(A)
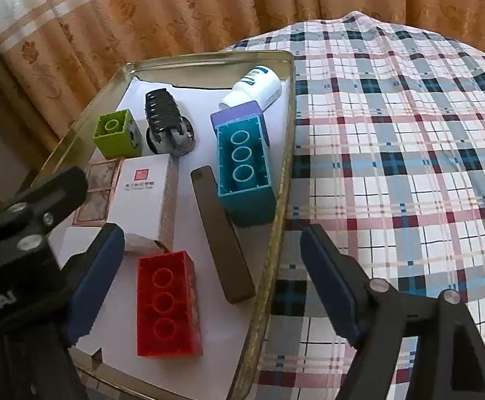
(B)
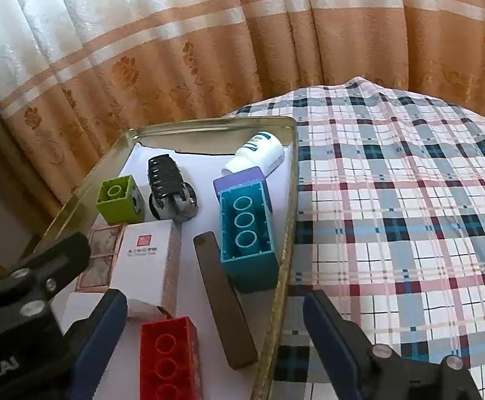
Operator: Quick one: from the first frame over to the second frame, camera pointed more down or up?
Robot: up
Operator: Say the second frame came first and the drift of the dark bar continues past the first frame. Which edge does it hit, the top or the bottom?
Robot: the top
